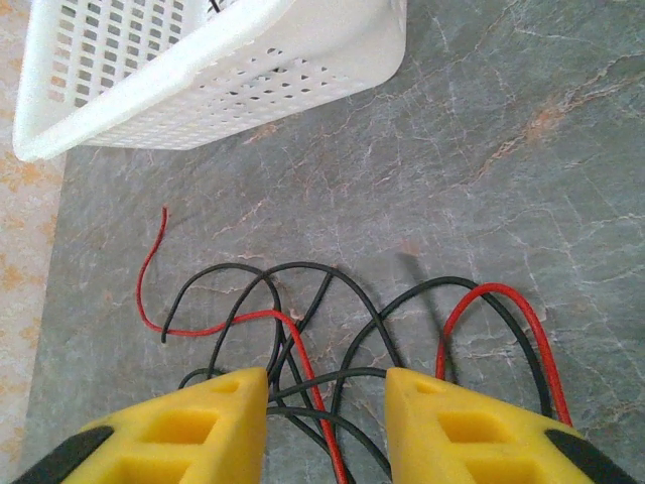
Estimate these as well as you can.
**Question:** camera to the surface at (370, 236) longer than camera to the surface at (390, 371)? Return a boolean.
**Answer:** True

**Question:** camera to the surface at (299, 19) longer than camera to the surface at (83, 288)? Return a boolean.
**Answer:** False

**Question:** camera to the surface at (127, 46) longer than camera to the surface at (368, 210)? Return a boolean.
**Answer:** True

**Question:** I'd like the distance from the camera to the surface at (504, 120). Write numbers in words.
**Answer:** One hundred sixty-four millimetres.

**Question:** Let me check the distance from the surface at (83, 288) to the surface at (299, 19). Write numbers in words.
**Answer:** Three hundred ninety-four millimetres.

